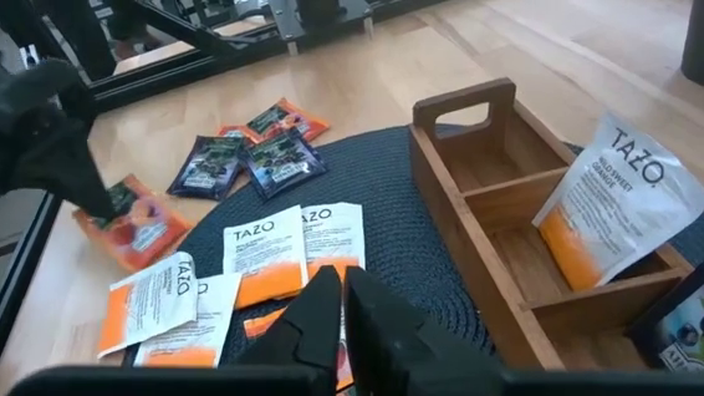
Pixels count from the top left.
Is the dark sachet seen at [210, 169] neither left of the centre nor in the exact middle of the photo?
no
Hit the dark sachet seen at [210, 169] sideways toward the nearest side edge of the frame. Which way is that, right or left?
left
